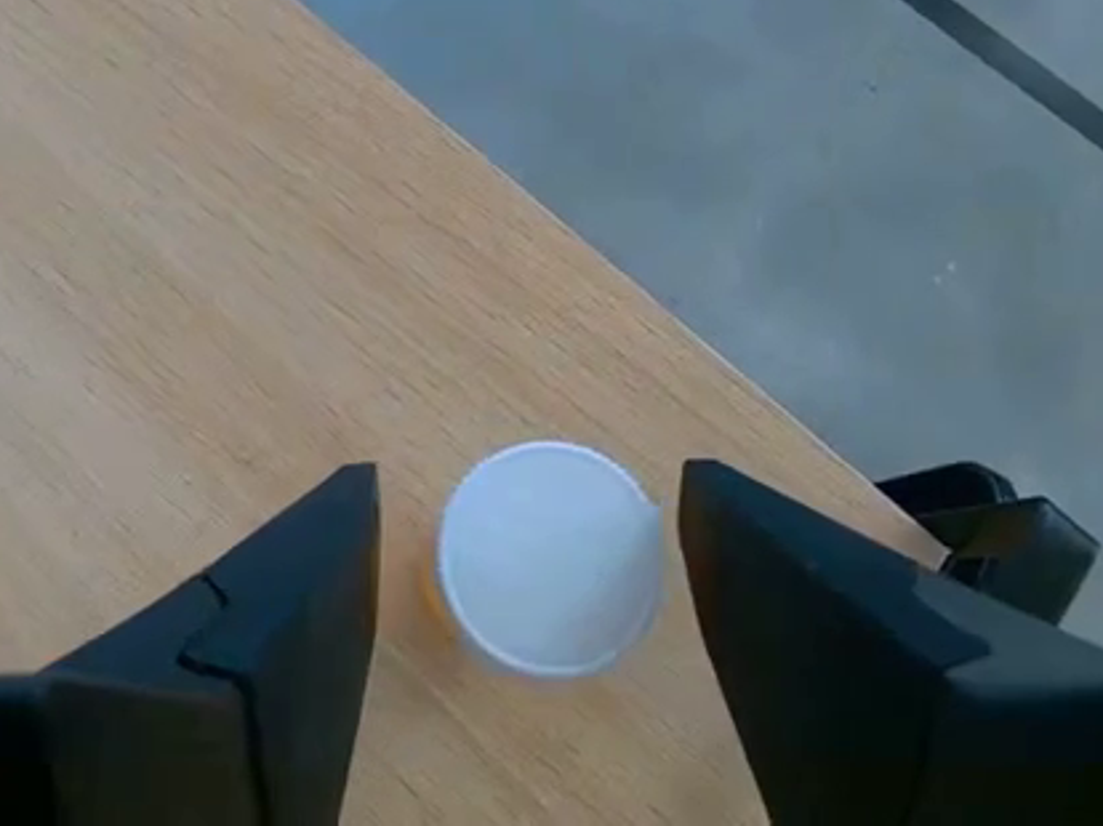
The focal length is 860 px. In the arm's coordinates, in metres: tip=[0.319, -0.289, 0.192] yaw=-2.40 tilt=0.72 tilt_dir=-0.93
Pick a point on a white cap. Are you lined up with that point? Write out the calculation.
White cap: pixel (550, 558)
Spot straight below the gripper: (546, 495)
Gap right in the image ~ -0.002 m
Gap up in the image ~ -0.009 m
Image right, in the arm's axes = (cos(yaw), sin(yaw)) = (cos(-2.40), sin(-2.40)) = (-0.737, -0.675)
Image up, in the arm's axes = (-sin(yaw), cos(yaw)) = (0.675, -0.737)
Move = gap right * image right + gap up * image up = -0.002 * (-0.737, -0.675) + (-0.009) * (0.675, -0.737) = (-0.005, 0.008) m
Target = tip + move = (0.319, -0.289) + (-0.005, 0.008) = (0.314, -0.281) m
Length of the move = sqrt((-0.005)**2 + 0.008**2) = 0.009 m
Lined up (within 0.02 m)? 0.009 < 0.02, so yes
